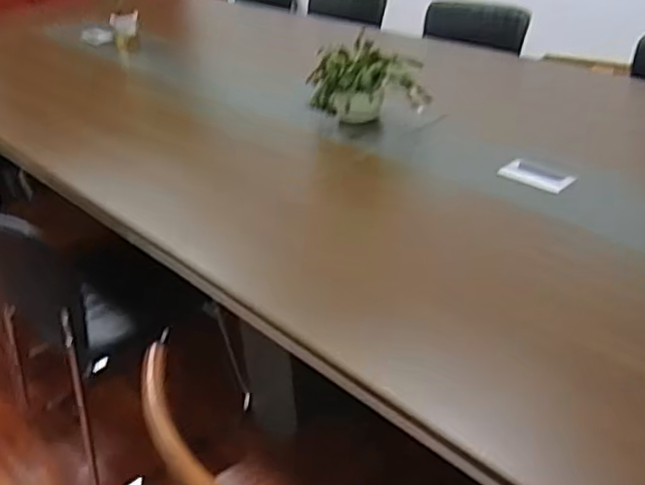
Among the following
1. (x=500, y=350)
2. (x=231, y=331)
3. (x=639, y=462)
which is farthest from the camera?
(x=231, y=331)

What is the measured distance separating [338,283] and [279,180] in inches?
42.86

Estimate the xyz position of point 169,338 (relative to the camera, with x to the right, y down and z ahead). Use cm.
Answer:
(-44.7, 28.0, 193.1)

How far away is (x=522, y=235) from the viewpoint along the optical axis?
4.637 feet

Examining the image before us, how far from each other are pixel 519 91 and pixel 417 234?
3.192ft

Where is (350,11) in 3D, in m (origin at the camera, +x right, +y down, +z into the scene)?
(0.111, -0.931, 2.657)

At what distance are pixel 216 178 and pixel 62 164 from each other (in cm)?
57.9

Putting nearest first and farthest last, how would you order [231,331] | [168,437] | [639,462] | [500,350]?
[168,437]
[639,462]
[500,350]
[231,331]

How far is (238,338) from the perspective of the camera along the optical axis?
1673mm

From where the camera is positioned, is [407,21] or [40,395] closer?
[40,395]

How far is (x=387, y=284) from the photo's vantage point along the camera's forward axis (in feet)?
5.130

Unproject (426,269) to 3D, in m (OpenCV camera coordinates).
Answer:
(0.240, 0.062, 1.527)

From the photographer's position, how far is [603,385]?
4.265ft

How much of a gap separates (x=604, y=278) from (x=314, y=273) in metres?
0.661

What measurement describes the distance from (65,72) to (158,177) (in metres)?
0.488

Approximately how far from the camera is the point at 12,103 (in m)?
2.257

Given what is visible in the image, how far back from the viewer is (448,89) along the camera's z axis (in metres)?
2.397

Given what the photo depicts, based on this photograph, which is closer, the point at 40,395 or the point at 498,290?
the point at 498,290

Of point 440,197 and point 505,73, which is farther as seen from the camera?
point 505,73

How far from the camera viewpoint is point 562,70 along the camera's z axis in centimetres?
216.2

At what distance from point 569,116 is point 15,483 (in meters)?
1.947

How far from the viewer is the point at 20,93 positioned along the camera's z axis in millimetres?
2273

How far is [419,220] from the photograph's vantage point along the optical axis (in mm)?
1529
